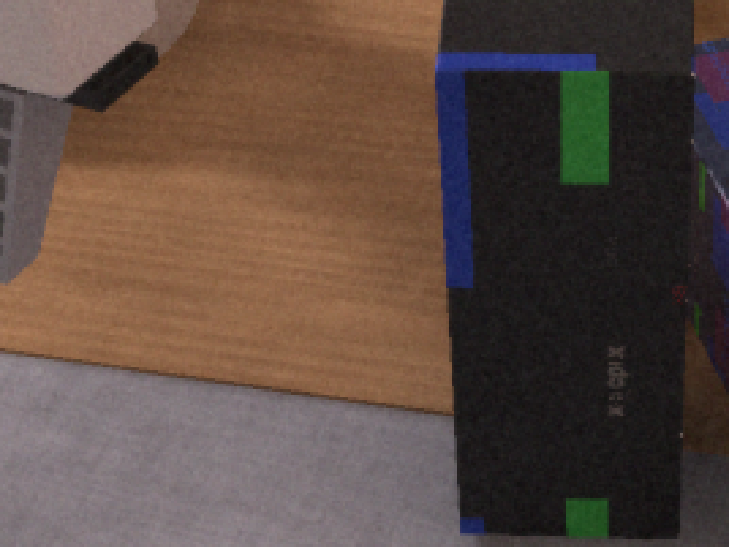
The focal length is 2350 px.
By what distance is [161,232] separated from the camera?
0.854 m

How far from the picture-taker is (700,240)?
768 millimetres

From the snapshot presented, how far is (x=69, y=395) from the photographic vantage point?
0.799 m

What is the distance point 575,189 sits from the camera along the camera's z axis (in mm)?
638
